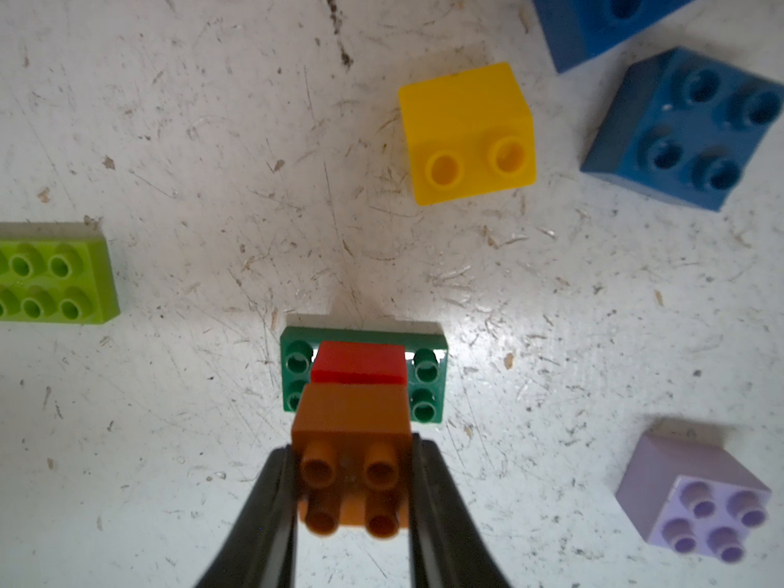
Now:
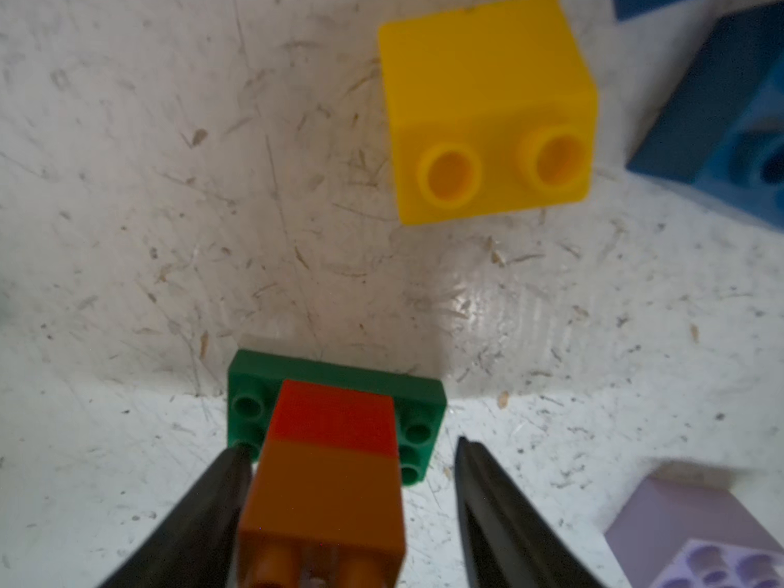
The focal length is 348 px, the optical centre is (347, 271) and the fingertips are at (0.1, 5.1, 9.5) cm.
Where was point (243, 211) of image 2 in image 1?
[307, 215]
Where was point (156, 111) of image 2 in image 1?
[252, 150]
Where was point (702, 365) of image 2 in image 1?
[671, 325]
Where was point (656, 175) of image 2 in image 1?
[599, 172]
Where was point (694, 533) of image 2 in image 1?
[683, 472]
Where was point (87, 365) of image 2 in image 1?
[186, 338]
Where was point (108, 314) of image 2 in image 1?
[206, 297]
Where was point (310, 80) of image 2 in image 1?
[354, 124]
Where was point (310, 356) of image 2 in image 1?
[353, 326]
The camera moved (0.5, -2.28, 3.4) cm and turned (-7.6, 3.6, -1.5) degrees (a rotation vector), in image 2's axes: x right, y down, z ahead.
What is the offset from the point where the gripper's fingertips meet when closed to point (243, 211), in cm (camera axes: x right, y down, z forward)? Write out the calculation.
Same point in image 1: (307, 215)
Lens distortion: small
Corrected for the turn = (307, 215) rotated by (7.6, -3.6, 1.5) degrees = (285, 164)
Shift in y = 164 − 211 = -47 px
Pixels from centre = 164 − 271 = -107 px
Depth = (focal length × move down − pixels from centre × move ahead) ÷ shift = (348 × (-2.28) − (-107) × 3.4) ÷ (-47) = (-793.44 − (-363.8)) ÷ (-47) = -429.64 ÷ (-47) = 9.1 cm
Right of the camera = (x − centre x) × depth ÷ focal length = (243 − 347) × 9.1 ÷ 348 = -2.7 cm
Down from the camera = (y − centre y) × depth ÷ focal length = (211 − 271) × 9.1 ÷ 348 = -1.6 cm
Offset = (right, down, depth) − fingertips = (-2.7, -1.6, 9.1) − (0.1, 5.1, 9.5) = (-2.8, -6.7, -0.4) cm
Would closing now pinch that exact spot? no
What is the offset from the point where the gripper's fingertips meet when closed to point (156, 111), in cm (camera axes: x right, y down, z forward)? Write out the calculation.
Same point in image 1: (252, 150)
Lens distortion: small
Corrected for the turn = (252, 150) rotated by (7.6, -3.6, 1.5) degrees = (226, 89)
Shift in x = 226 − 156 = 70 px
Pixels from centre = 226 − 347 = -121 px
Depth = (focal length × move right − pixels from centre × move ahead) ÷ shift = (348 × 0.5 − (-121) × 3.4) ÷ 70 = (174 − (-411.4)) ÷ 70 = 585.4 ÷ 70 = 8.4 cm
Right of the camera ≈ -4.6 cm
Down from the camera ≈ -3.6 cm
Offset = (right, down, depth) − fingertips = (-4.6, -3.6, 8.4) − (0.1, 5.1, 9.5) = (-4.7, -8.7, -1.1) cm
Would closing now pinch that exact spot? no
